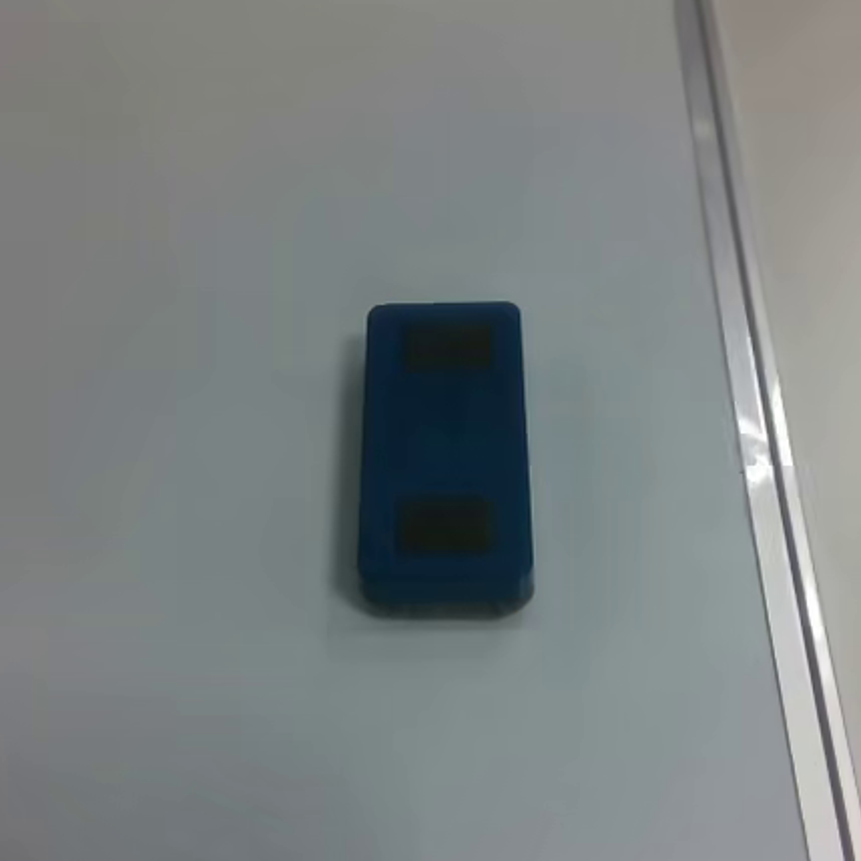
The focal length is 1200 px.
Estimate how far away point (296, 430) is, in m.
0.437
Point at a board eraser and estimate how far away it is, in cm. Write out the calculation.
Pixel: (448, 460)
Endpoints: (362, 457), (528, 457)
Apparent size = 528 - 362 = 166 px
Real size ~ 5.3 cm
Depth = focal length * real size / apparent size = 1200 * 5.3 / 166 = 38.3 cm
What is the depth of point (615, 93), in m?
0.522
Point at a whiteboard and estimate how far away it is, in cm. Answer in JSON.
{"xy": [95, 285], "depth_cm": 47.5}
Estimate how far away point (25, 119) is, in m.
0.527
